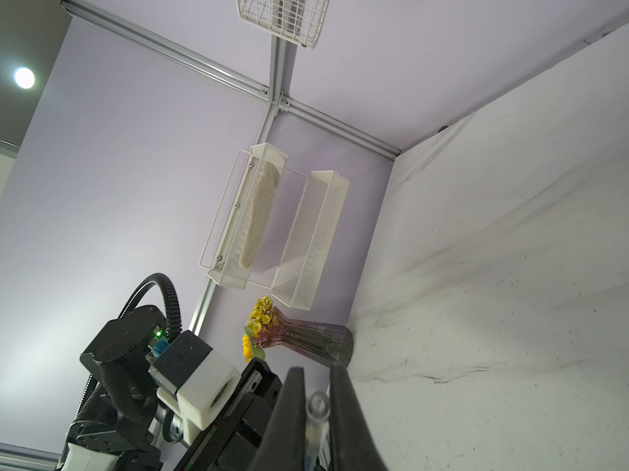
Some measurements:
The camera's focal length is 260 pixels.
The spot at pixel (x=509, y=219) sits 13.8 inches from the camera.
The spot at pixel (x=376, y=366) sits 21.7 inches from the camera.
The spot at pixel (x=331, y=333) sits 27.0 inches from the camera.
The spot at pixel (x=347, y=100) sits 26.3 inches from the camera.
The spot at pixel (x=543, y=400) sits 10.1 inches from the camera.
The spot at pixel (x=548, y=55) sits 14.7 inches from the camera.
The spot at pixel (x=273, y=76) has a depth from the camera of 24.7 inches.
From the spot at pixel (x=548, y=55) to the spot at pixel (x=273, y=76) it is 20.4 inches.
